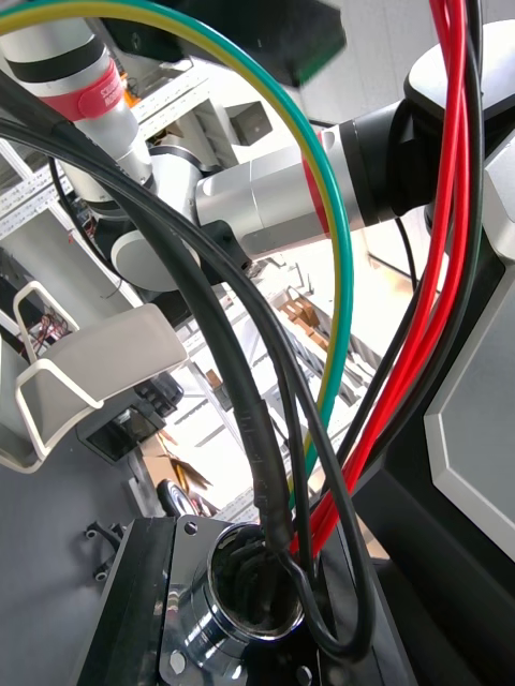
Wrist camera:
Looking through the camera, the spot at (255, 250) is about 37.6 centimeters away.
Out of the spot at (427, 429) and the spot at (141, 169), the one further from the camera is the spot at (141, 169).
The depth of the spot at (446, 451) is 16.2 centimeters.
Between the spot at (441, 513) and the spot at (395, 532), the greater distance from the camera belongs to the spot at (395, 532).
Along the camera's viewing axis, the spot at (26, 258) is 147.1 centimeters out.
